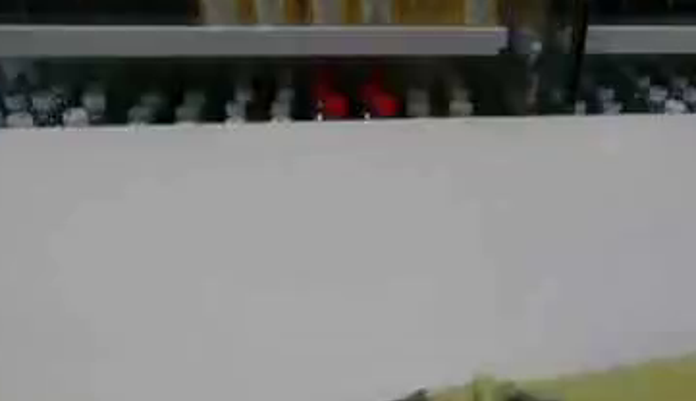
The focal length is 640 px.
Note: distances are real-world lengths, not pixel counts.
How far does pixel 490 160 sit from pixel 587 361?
0.601 ft

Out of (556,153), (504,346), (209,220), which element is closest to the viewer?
(504,346)

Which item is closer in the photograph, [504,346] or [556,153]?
[504,346]

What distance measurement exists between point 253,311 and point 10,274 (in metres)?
0.117

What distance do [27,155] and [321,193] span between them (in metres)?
0.185

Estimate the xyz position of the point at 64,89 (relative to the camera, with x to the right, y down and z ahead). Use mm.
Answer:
(-436, -169, 1081)

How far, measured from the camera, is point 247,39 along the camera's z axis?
911mm

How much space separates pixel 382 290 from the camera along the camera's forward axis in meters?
0.288

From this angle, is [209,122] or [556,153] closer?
[556,153]

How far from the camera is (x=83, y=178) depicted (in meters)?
0.391

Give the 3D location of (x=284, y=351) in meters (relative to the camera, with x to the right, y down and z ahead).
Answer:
(-0.025, 0.061, 0.255)

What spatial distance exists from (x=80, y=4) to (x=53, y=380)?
0.777 meters

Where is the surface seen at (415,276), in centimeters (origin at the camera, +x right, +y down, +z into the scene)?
(3.2, 3.6, 29.6)

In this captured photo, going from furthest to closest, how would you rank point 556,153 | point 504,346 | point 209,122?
1. point 209,122
2. point 556,153
3. point 504,346

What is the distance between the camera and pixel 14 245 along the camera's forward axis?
1.083 feet

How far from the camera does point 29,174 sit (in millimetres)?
395

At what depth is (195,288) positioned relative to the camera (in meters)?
0.295

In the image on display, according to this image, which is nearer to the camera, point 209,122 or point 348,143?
point 348,143

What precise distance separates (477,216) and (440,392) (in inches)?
5.30

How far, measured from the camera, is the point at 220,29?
905 millimetres

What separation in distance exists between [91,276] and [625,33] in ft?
2.795

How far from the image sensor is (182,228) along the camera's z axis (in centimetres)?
34.0

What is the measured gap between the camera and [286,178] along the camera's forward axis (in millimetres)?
385
